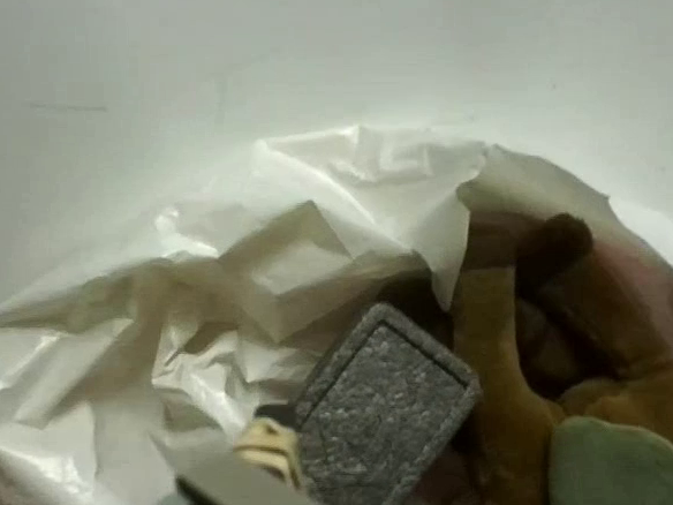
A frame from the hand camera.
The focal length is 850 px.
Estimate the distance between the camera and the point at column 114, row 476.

316 mm

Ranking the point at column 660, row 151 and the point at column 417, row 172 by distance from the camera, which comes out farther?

The point at column 660, row 151

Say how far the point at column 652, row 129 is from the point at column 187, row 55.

179 mm

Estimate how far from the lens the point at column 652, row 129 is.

328 mm

